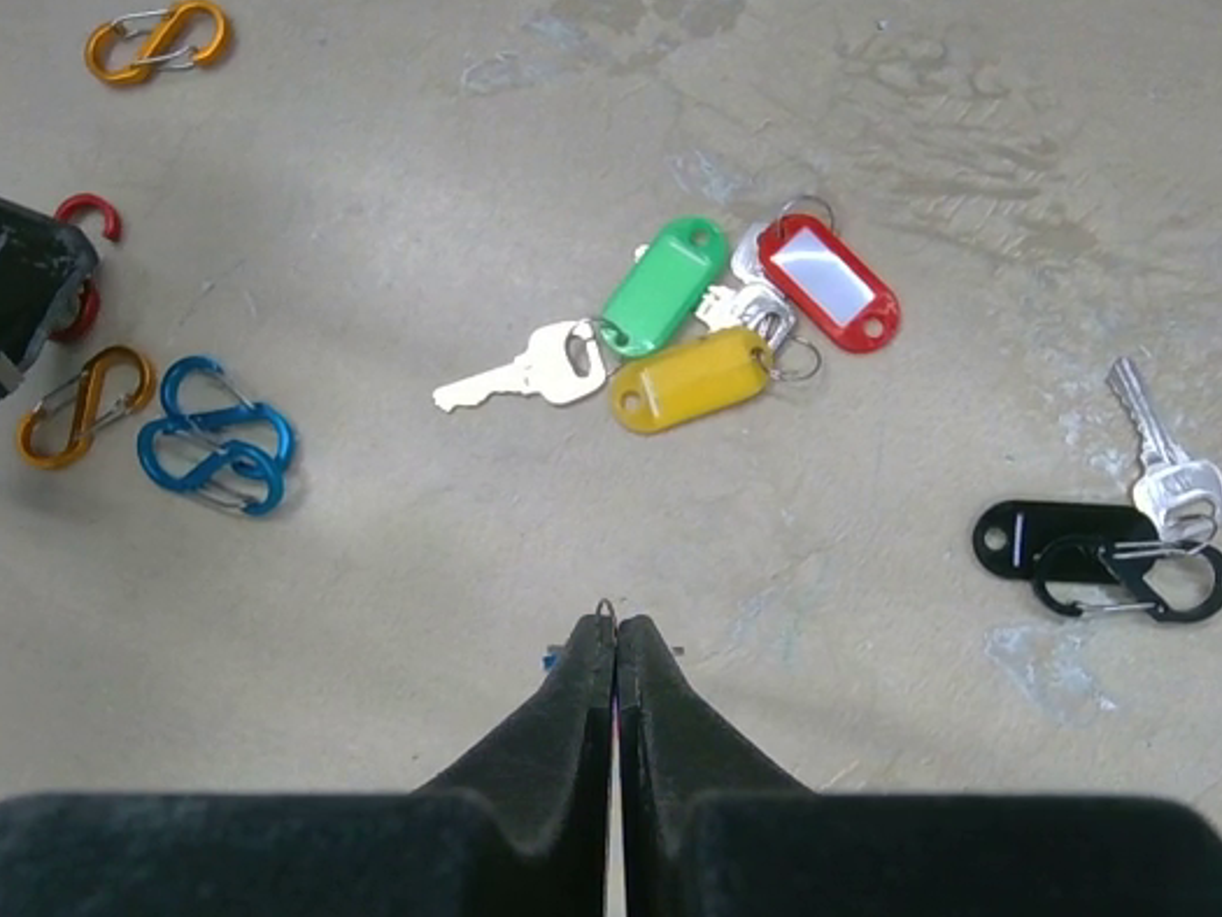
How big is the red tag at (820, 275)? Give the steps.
Real size ≈ 4.9 cm
Edge pixels: (771, 225), (887, 342)
Apparent size = √((887 - 771)² + (342 - 225)²) = 165 px
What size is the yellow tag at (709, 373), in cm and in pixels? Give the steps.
Real size ≈ 4.9 cm
Edge pixels: (613, 408), (768, 353)
Apparent size = √((768 - 613)² + (408 - 353)²) = 164 px
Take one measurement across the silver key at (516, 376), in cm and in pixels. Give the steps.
Real size ≈ 5.4 cm
Edge pixels: (433, 400), (601, 352)
Apparent size = √((601 - 433)² + (400 - 352)²) = 175 px
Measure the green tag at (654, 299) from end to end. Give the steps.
Real size ≈ 4.8 cm
Edge pixels: (618, 350), (711, 222)
Apparent size = √((711 - 618)² + (350 - 222)²) = 158 px
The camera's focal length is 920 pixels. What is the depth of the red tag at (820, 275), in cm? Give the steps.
Distance = focal length × real size / apparent size = 920 × 4.9 / 165 = 27.3 cm
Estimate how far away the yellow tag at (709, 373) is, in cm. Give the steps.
Distance = focal length × real size / apparent size = 920 × 4.9 / 164 = 27.5 cm
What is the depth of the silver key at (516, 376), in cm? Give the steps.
Distance = focal length × real size / apparent size = 920 × 5.4 / 175 = 28.4 cm
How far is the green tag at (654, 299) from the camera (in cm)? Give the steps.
Distance = focal length × real size / apparent size = 920 × 4.8 / 158 = 27.9 cm
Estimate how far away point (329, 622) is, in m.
0.278
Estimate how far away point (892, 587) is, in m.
0.258
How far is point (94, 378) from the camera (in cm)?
29.5
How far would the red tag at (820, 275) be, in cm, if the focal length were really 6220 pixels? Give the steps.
Distance = focal length × real size / apparent size = 6220 × 4.9 / 165 = 184.7 cm
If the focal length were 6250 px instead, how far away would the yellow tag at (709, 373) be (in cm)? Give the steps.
Distance = focal length × real size / apparent size = 6250 × 4.9 / 164 = 186.7 cm
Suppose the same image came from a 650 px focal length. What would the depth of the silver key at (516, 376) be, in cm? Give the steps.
Distance = focal length × real size / apparent size = 650 × 5.4 / 175 = 20.1 cm
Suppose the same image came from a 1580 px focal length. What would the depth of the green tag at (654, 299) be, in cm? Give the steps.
Distance = focal length × real size / apparent size = 1580 × 4.8 / 158 = 48.0 cm
